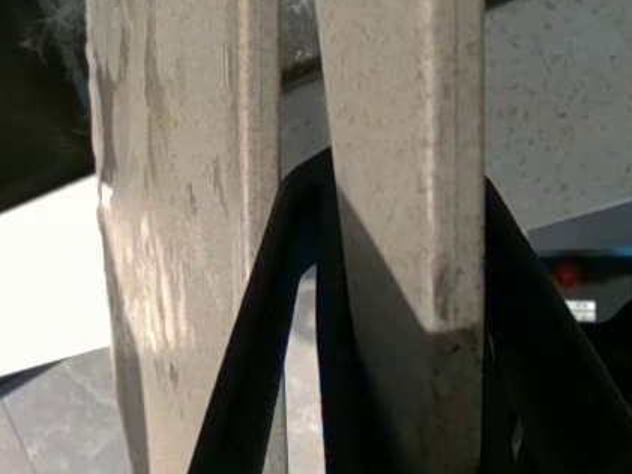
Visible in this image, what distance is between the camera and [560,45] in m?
0.43

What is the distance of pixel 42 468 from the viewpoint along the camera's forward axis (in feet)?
7.17

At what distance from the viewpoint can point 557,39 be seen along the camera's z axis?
0.43 metres

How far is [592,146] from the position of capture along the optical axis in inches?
17.15

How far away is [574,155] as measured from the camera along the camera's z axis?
44.0 cm

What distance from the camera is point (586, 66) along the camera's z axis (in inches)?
16.90

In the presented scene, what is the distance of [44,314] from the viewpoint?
59.7 cm
